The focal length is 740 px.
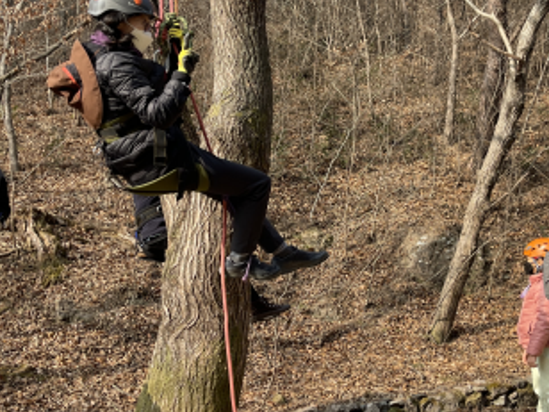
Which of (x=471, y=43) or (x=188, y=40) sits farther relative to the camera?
(x=471, y=43)

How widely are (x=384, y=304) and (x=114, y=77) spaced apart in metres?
9.27

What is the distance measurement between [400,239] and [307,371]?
4.26 metres

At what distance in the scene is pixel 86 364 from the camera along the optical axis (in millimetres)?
10331

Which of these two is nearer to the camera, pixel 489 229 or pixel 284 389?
pixel 284 389

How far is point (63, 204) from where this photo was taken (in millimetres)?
15057

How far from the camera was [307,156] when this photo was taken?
1698 centimetres

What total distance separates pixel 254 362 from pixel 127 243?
462cm

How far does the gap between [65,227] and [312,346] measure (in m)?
5.62

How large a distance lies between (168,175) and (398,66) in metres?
13.1

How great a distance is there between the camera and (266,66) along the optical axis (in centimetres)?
573

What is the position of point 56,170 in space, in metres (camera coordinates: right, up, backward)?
(-4.91, 0.81, -16.92)

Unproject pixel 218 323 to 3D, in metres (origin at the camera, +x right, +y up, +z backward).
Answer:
(-0.41, -0.87, -5.51)

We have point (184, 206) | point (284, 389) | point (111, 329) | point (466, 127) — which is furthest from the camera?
point (466, 127)

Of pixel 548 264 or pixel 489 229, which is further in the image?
pixel 489 229

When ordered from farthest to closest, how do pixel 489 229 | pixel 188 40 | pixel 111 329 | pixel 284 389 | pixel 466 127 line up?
pixel 466 127 > pixel 489 229 > pixel 111 329 > pixel 284 389 > pixel 188 40

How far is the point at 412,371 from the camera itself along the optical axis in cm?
999

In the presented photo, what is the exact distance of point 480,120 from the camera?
1439cm

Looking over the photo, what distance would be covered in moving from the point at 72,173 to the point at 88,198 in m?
1.64

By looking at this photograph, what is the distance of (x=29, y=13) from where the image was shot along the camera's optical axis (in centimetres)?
1059

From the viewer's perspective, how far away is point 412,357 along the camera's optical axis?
34.8 feet

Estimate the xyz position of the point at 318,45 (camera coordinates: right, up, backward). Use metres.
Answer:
(0.98, 3.59, -16.44)

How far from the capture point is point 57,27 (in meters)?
20.0
